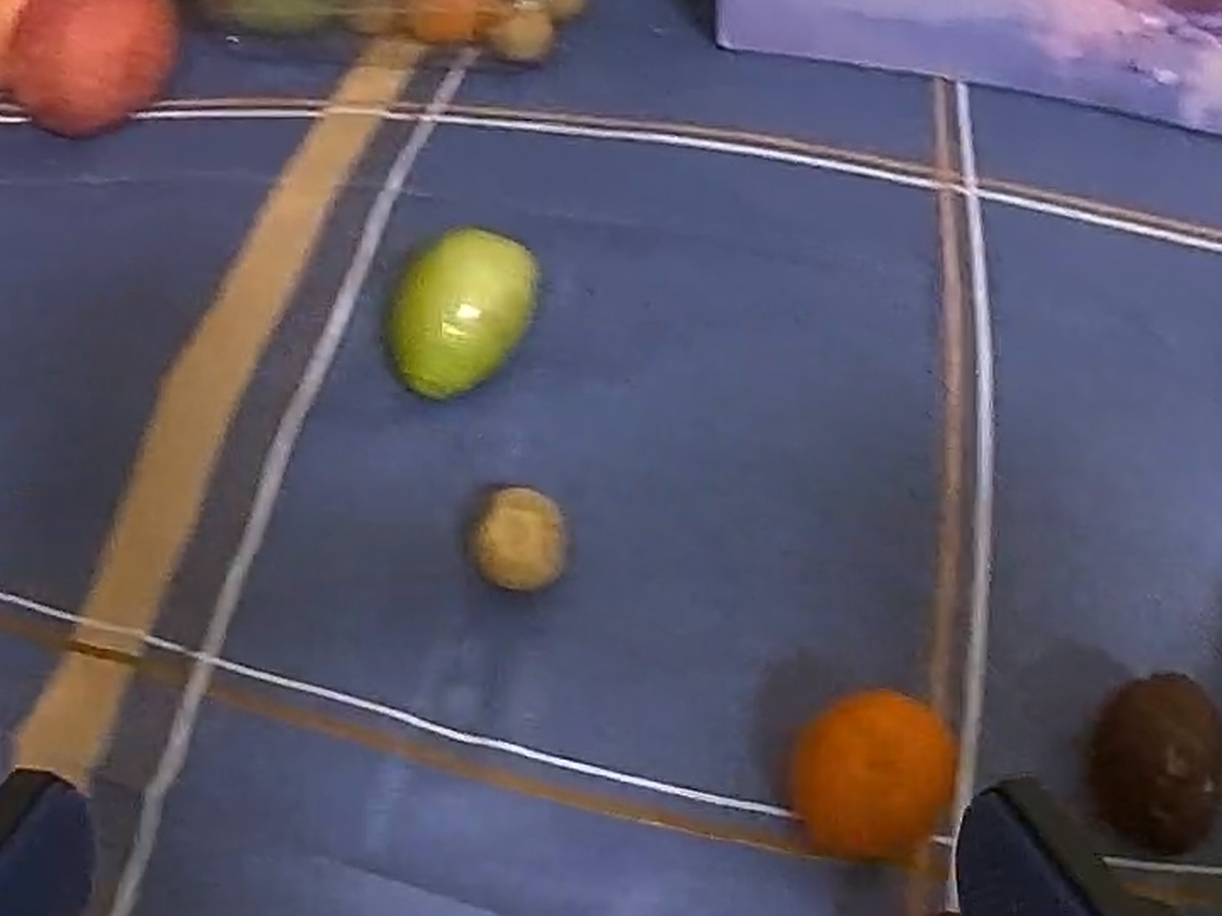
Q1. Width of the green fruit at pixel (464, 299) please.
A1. About 38 mm.

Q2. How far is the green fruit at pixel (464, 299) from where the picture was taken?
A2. Around 288 mm.

